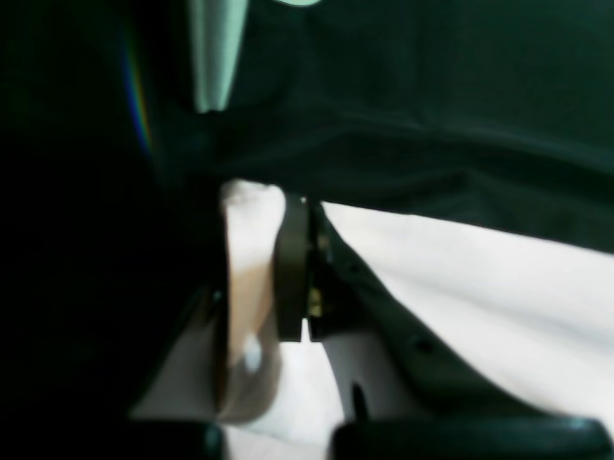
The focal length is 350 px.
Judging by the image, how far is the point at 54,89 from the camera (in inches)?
8.13

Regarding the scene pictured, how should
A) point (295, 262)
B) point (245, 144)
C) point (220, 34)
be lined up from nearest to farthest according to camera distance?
1. point (295, 262)
2. point (220, 34)
3. point (245, 144)

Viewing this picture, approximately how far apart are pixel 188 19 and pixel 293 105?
10.0 cm

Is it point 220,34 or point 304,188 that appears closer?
point 220,34

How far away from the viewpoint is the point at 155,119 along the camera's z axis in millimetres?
216

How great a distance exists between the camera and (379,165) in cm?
24.6

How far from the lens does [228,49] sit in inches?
6.96

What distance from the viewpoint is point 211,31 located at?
15.8cm

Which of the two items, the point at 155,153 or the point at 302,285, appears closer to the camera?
the point at 302,285

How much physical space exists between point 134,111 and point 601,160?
34.2cm

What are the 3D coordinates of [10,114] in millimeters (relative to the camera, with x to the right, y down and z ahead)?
(-181, -71, 199)

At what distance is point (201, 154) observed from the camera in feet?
0.719

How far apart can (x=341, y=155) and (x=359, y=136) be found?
0.020 metres

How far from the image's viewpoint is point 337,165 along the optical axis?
0.239m

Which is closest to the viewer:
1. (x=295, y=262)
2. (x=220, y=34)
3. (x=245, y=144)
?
(x=295, y=262)

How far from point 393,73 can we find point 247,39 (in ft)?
0.354

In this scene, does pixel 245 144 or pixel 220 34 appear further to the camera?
pixel 245 144

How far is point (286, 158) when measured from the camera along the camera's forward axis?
23.3 cm

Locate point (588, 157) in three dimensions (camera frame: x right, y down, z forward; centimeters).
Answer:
(21.4, -5.5, 27.8)

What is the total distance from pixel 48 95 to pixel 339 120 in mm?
188

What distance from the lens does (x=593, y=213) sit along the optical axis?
0.886ft

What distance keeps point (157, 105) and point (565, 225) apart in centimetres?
29.8

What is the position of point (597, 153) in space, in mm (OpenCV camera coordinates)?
(222, -59, 280)
